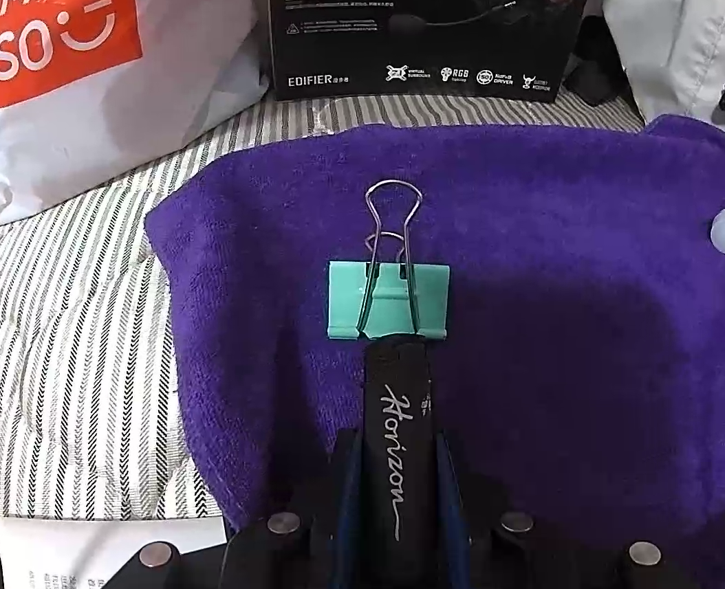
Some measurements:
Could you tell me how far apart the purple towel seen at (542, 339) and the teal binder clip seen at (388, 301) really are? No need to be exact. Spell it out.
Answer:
six centimetres
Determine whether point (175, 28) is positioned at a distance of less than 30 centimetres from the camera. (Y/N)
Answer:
Y
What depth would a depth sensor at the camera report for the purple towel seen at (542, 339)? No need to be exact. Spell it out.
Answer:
fifteen centimetres
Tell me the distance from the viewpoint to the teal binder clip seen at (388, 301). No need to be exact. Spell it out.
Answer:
fourteen centimetres
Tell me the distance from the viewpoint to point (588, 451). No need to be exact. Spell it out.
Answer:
twelve centimetres
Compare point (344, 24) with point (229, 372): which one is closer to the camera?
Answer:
point (229, 372)
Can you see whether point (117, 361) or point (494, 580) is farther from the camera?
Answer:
point (117, 361)
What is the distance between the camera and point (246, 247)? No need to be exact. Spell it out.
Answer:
fourteen centimetres
